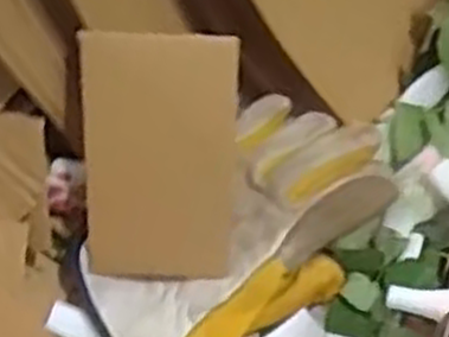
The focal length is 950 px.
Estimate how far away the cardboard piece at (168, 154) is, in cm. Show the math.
Opposite edges: (158, 33), (152, 279)
True span ≈ 13.7 cm
Span in the image = √((158 − 152)² + (279 − 33)²) = 246 px
Depth = focal length × true span / span in the image = 950 × 13.7 / 246 = 52.9 cm
